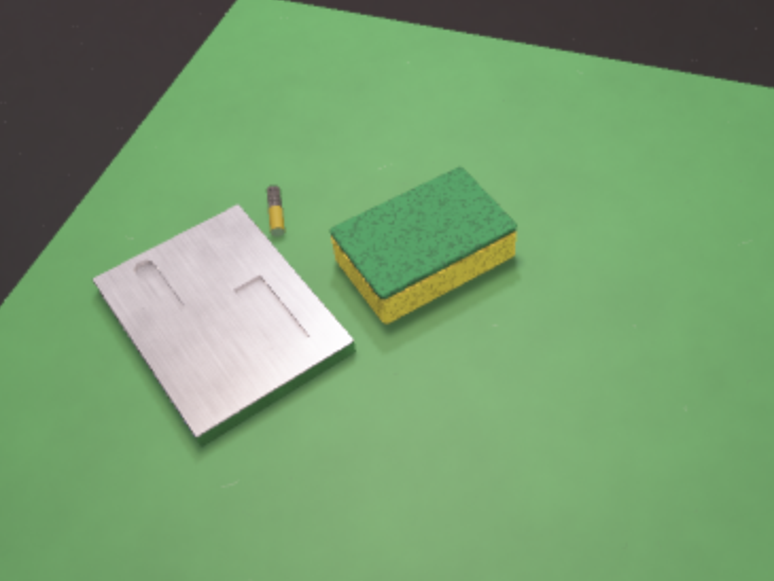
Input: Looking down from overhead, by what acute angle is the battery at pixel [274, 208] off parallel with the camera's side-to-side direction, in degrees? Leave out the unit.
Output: 81
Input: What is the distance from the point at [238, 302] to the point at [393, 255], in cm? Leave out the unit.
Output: 11
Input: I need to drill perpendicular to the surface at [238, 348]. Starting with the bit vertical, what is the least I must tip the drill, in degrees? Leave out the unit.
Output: 0
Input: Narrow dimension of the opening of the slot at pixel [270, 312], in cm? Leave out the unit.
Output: 2
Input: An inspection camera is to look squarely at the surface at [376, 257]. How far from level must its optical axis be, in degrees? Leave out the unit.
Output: 90
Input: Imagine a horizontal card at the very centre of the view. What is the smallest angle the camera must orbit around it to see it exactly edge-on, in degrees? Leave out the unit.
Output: 52
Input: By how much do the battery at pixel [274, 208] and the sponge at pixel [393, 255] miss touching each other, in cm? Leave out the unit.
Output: 4
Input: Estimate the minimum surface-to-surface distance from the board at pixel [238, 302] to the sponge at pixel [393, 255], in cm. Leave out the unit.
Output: 3
